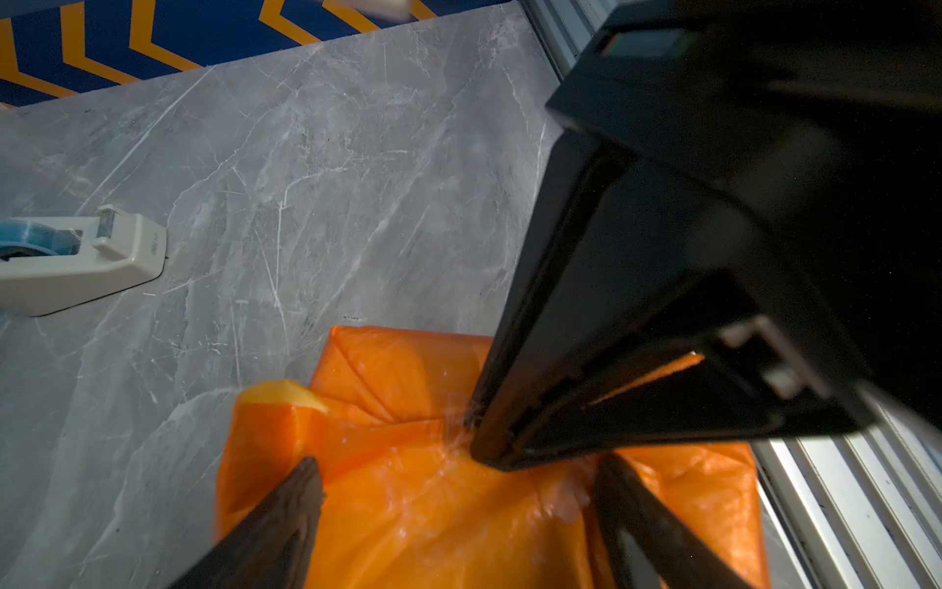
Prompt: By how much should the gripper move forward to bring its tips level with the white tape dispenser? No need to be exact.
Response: 174 mm

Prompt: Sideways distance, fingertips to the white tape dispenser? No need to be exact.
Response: left by 297 mm

